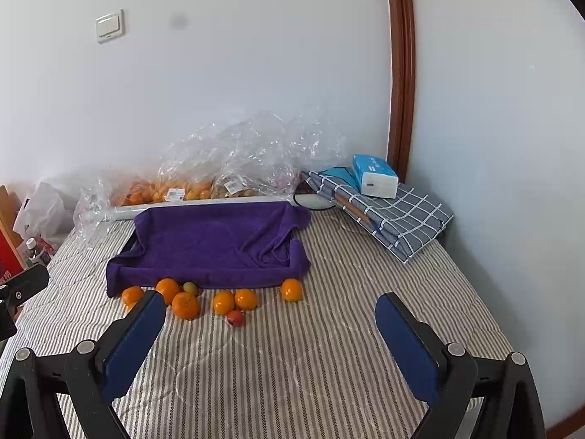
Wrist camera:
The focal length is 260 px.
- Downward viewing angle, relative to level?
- 34°
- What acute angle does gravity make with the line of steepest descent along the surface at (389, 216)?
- 72°
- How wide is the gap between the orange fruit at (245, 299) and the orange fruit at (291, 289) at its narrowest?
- 1.4 inches
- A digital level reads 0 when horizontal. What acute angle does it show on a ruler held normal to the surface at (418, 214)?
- 83°
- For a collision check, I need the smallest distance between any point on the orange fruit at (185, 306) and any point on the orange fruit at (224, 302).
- 0.9 inches
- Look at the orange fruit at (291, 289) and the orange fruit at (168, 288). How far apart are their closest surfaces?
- 6.1 inches
